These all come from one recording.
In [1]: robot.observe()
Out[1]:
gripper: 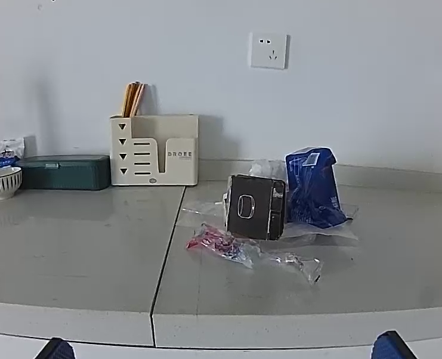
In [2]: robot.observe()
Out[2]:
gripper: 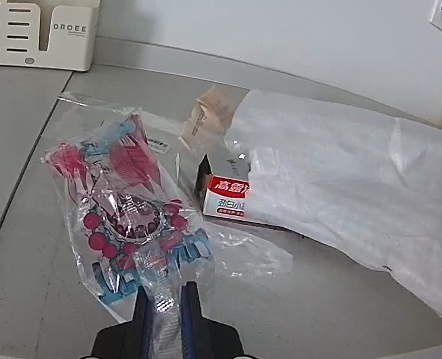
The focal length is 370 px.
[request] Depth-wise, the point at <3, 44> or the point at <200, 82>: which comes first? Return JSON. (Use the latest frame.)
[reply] {"value": "point at <3, 44>"}
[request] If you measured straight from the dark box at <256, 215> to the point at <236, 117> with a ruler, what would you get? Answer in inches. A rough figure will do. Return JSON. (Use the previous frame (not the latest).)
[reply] {"value_in": 19}
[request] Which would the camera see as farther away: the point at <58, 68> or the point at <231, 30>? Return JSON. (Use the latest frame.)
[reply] {"value": "point at <231, 30>"}
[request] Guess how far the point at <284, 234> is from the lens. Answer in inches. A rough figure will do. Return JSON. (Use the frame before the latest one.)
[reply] {"value_in": 21}
